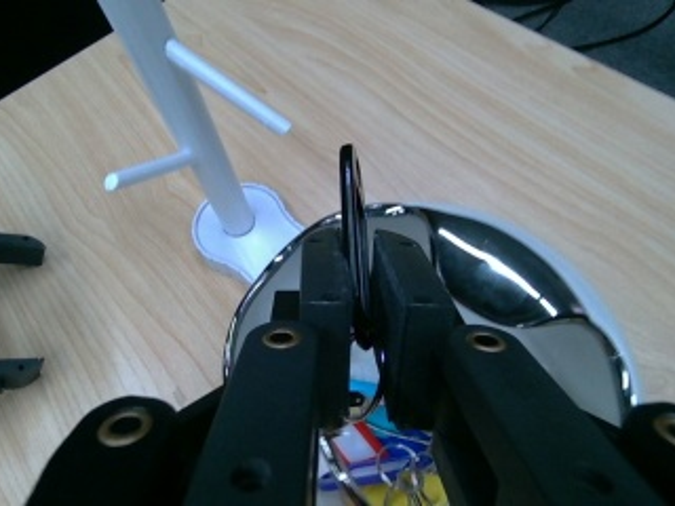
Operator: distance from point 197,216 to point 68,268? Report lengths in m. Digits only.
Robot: 0.095
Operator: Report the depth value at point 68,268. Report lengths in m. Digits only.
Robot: 0.290
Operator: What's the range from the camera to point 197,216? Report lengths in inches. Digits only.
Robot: 11.0
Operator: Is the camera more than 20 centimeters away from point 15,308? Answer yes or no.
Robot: yes
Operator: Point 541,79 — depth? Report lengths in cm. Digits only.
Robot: 32.3
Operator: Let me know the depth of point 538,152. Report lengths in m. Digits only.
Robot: 0.294
